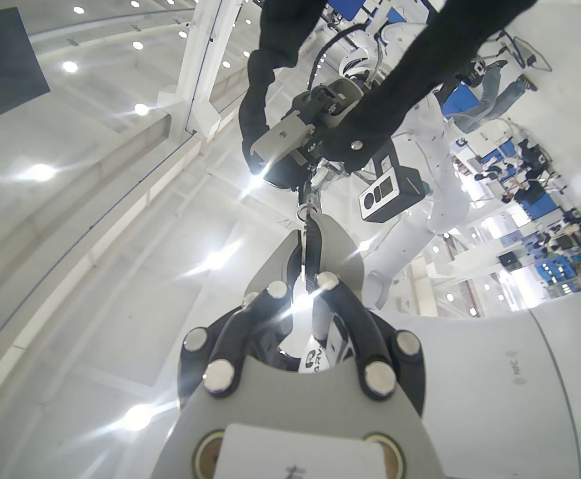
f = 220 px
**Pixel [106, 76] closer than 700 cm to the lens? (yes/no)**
yes

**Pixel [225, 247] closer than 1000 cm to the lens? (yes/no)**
yes

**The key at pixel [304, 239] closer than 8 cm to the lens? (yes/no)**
no

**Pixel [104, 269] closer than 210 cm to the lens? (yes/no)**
no

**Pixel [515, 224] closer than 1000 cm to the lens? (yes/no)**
yes

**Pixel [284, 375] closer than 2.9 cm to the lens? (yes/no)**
no

